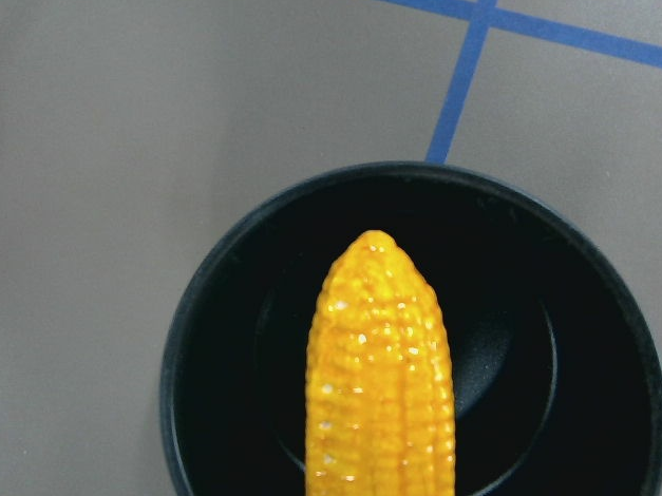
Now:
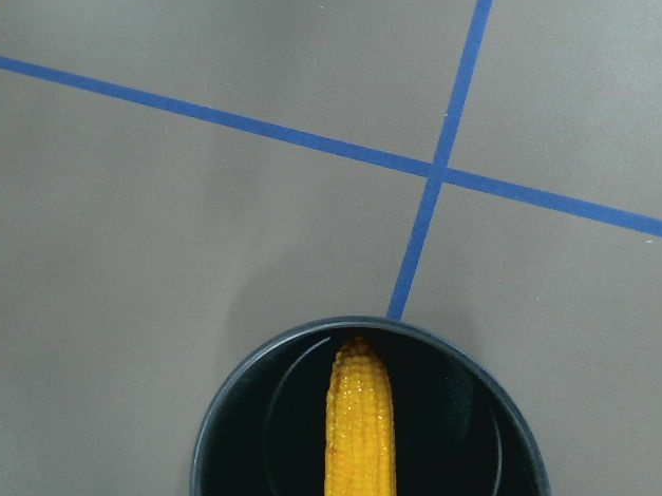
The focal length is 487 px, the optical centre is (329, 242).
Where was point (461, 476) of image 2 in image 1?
[505, 394]
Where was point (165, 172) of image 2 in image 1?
[124, 20]
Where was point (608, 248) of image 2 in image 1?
out of view
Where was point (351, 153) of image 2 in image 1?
out of view
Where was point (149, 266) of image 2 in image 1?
[106, 142]
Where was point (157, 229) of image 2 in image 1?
[116, 94]
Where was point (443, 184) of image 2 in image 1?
[490, 29]
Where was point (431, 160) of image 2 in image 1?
out of view
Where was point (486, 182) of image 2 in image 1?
[546, 26]
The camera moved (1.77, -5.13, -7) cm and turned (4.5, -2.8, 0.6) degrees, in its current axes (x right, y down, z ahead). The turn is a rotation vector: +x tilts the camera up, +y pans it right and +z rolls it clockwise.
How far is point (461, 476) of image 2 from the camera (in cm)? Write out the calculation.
Same point in image 1: (505, 394)
Lens distortion: small
With the camera's turn undone = (505, 394) rotated by (-4.5, 2.8, -0.6) degrees = (540, 439)
Parallax in x = 540 - 461 = 79 px
Pixels from centre = 540 - 329 = 211 px
Depth = (focal length * move right - pixels from centre * move ahead) / parallax = (487 * 1.77 - 211 * (-7)) / 79 = (861.99 - (-1477)) / 79 = 2338.99 / 79 = 29.6 cm
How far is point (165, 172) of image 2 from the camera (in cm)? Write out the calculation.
Same point in image 1: (124, 20)
Lens distortion: small
With the camera's turn undone = (124, 20) rotated by (-4.5, 2.8, -0.6) degrees = (155, 70)
Parallax in y = 70 - 172 = -102 px
Pixels from centre = 70 - 242 = -172 px
Depth = (focal length * move down - pixels from centre * move ahead) / parallax = (487 * (-5.13) - (-172) * (-7)) / (-102) = (-2498.31 - 1204) / (-102) = -3702.31 / (-102) = 36.3 cm
